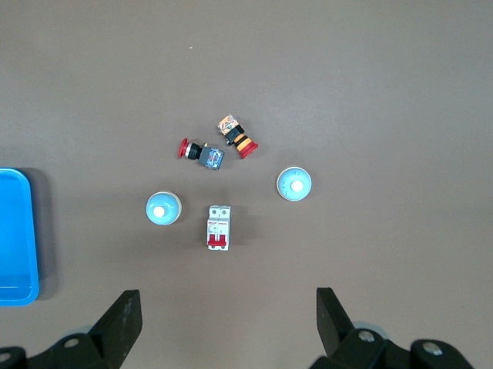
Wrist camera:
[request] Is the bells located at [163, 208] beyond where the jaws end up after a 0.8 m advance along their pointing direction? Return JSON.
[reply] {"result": false}
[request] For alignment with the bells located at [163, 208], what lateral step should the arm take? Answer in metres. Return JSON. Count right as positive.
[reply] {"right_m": -0.136}
